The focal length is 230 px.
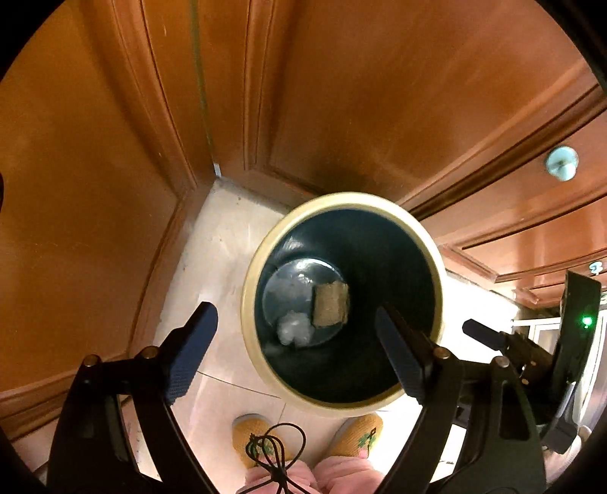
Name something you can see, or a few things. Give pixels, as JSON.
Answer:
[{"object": "bin", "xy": [266, 243]}]

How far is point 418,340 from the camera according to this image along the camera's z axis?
8.5cm

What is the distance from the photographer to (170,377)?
0.07 meters

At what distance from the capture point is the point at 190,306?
0.42m

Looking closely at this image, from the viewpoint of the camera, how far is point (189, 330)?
93 mm

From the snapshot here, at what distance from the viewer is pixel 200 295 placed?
0.43m

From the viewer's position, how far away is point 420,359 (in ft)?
0.24

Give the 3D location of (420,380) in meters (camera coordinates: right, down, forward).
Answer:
(0.045, 0.051, 0.067)

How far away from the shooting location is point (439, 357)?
0.07m

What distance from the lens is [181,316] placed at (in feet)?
1.35

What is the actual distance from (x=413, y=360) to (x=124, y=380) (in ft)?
0.36

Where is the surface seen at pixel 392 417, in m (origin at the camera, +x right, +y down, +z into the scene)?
(0.241, 0.450, 0.449)
